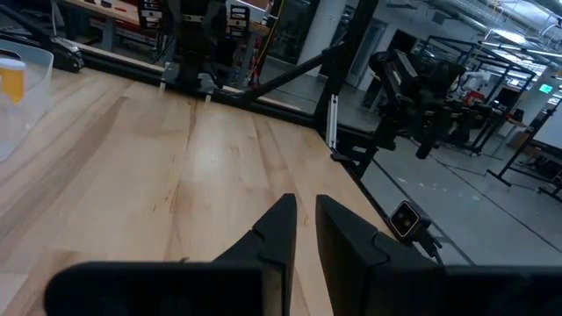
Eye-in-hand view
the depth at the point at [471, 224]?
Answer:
264 centimetres
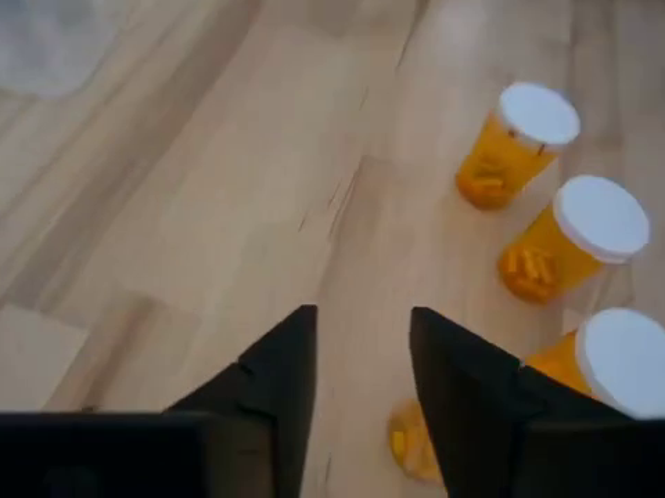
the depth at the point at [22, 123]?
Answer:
23 centimetres
